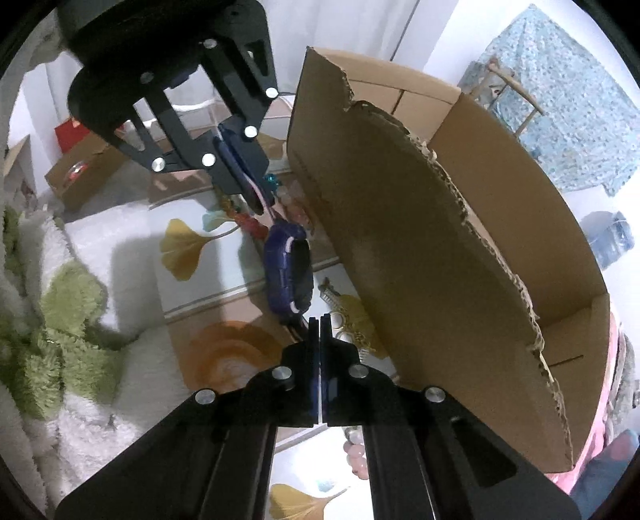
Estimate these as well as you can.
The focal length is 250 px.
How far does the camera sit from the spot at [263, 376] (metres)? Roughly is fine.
0.07 m
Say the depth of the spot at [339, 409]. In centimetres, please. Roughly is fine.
6 cm
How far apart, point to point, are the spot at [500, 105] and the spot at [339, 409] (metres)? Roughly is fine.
2.07 m
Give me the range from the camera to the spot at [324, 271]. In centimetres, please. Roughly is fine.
18 cm
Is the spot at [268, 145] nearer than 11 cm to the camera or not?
nope
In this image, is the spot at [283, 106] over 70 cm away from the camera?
nope
